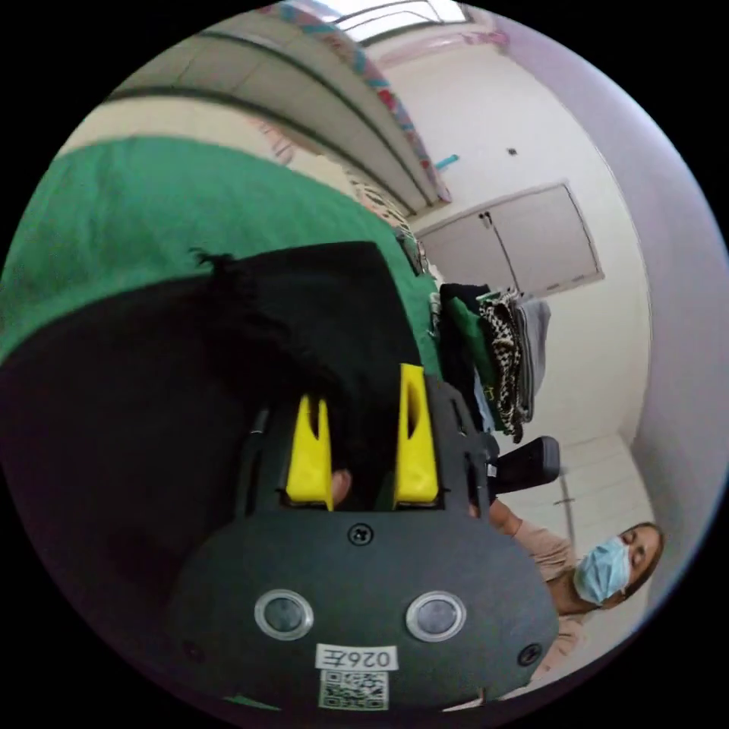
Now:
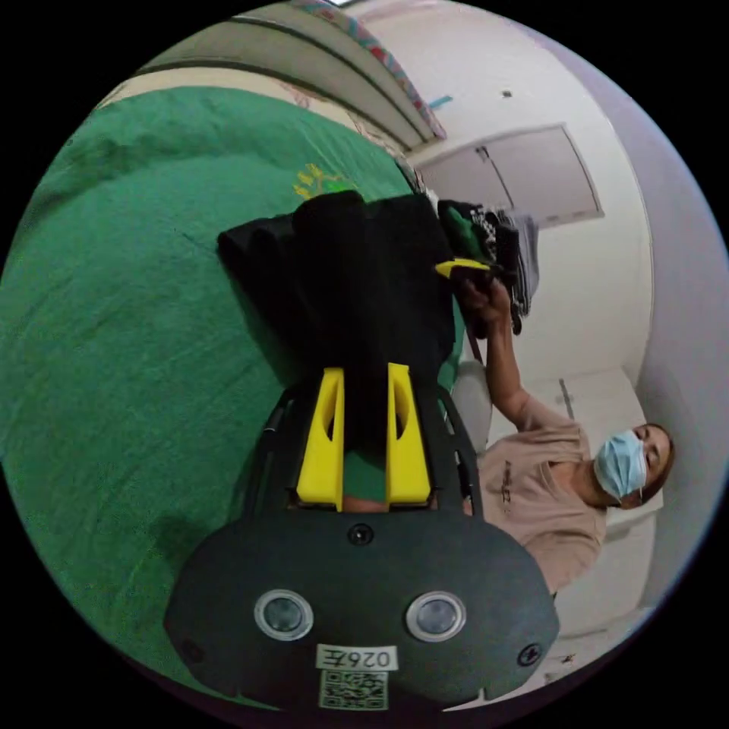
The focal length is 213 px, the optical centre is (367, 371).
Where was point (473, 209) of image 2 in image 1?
[480, 297]
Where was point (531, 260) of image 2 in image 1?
[538, 353]
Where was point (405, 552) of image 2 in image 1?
on the gripper
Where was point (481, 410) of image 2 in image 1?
hidden
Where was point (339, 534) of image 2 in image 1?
on the gripper
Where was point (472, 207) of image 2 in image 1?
[478, 292]
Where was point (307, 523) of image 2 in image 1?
on the gripper
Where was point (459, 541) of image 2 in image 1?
on the gripper
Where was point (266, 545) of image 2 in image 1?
on the gripper
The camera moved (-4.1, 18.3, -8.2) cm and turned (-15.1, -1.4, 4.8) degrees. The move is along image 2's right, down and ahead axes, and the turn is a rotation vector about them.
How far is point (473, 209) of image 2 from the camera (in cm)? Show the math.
Same point in image 1: (480, 297)
Lens distortion: too large to triangulate
Depth by eye ≈ 66.0 cm
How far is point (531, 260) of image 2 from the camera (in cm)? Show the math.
Same point in image 1: (538, 353)
Lens distortion: too large to triangulate
Depth by eye ≈ 66.7 cm
